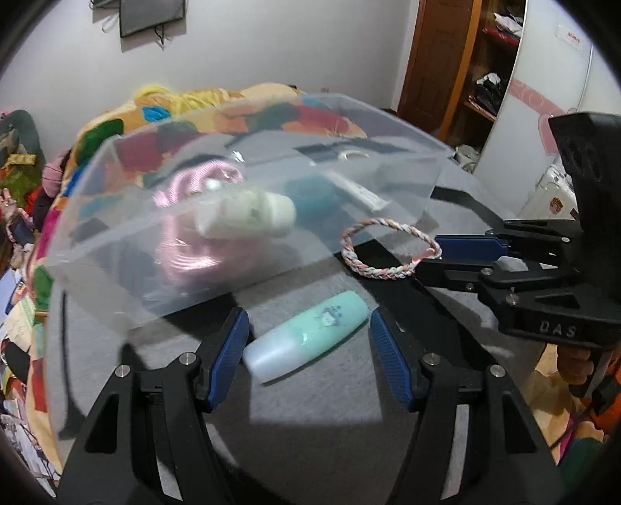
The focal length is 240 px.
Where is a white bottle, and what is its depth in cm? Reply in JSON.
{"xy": [248, 215], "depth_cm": 10.5}
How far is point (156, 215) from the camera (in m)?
0.079
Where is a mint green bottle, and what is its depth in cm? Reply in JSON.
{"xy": [307, 336], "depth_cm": 11.3}
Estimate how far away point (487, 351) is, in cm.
11.7
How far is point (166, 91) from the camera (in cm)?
105.0
